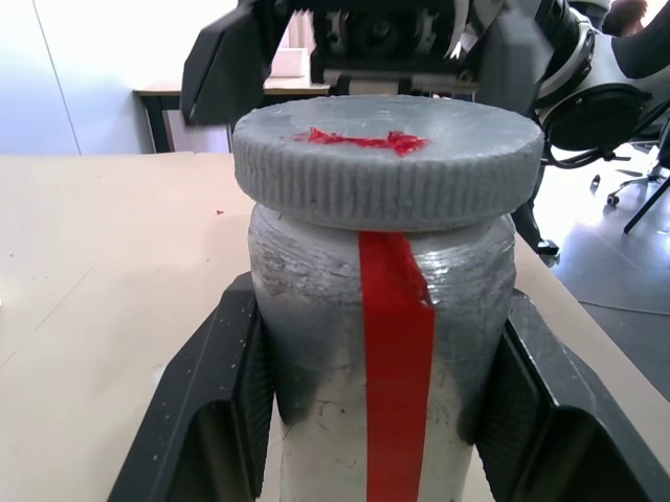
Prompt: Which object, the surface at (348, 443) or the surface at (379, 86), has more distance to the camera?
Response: the surface at (379, 86)

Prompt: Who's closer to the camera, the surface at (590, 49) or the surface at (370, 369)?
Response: the surface at (370, 369)

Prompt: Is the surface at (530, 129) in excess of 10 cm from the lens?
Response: no

